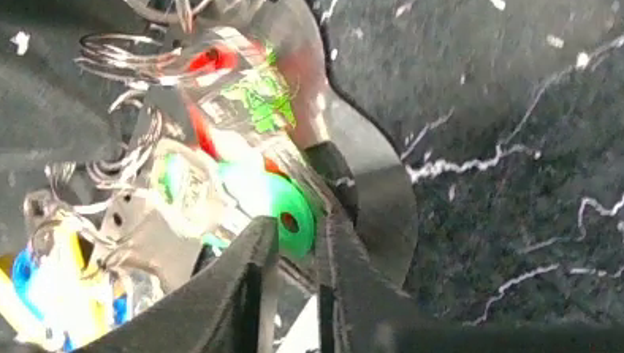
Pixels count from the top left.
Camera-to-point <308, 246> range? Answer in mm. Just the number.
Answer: 155
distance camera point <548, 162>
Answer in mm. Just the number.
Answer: 120
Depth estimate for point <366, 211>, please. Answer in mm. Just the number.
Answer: 149
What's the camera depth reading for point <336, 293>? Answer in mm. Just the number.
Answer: 97
